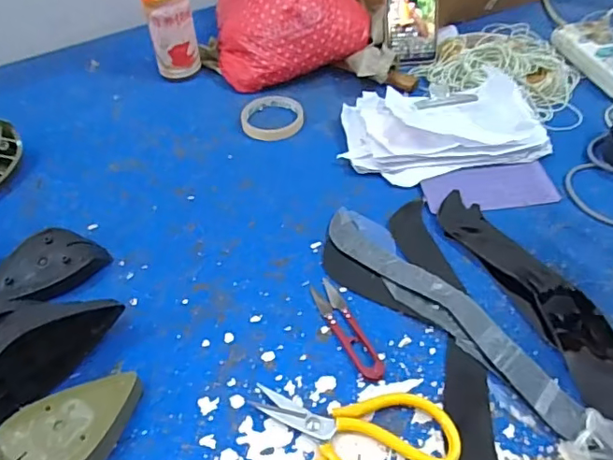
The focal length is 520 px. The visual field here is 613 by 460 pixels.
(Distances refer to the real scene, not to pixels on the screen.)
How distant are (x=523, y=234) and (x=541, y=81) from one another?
0.876ft

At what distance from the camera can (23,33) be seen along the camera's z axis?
2.789 ft

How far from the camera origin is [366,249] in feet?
1.829

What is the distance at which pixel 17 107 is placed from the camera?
2.526ft

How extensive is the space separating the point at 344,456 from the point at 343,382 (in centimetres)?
6.4

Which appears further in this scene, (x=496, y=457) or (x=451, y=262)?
(x=451, y=262)

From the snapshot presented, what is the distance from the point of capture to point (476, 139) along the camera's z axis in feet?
2.054

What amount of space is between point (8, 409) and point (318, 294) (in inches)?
11.57

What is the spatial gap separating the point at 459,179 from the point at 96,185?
447mm

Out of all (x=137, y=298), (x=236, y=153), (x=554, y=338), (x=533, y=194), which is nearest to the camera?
(x=554, y=338)

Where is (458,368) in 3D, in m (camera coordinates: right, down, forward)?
(0.132, 0.121, 0.463)

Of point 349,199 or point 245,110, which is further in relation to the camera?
point 245,110

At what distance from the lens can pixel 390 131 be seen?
645mm

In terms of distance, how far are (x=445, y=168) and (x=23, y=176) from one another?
20.79 inches

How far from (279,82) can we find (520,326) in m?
0.472

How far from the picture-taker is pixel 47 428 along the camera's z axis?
40.3 cm

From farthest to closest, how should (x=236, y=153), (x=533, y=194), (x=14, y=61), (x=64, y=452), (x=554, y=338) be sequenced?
1. (x=14, y=61)
2. (x=236, y=153)
3. (x=533, y=194)
4. (x=554, y=338)
5. (x=64, y=452)

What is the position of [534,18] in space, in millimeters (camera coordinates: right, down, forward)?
(381, -356, 897)

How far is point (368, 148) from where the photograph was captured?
648 millimetres

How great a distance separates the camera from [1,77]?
839 mm

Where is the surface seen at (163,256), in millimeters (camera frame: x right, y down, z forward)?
(-158, 29, 567)

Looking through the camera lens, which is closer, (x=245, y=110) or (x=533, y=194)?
(x=533, y=194)

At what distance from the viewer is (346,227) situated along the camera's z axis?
578 mm
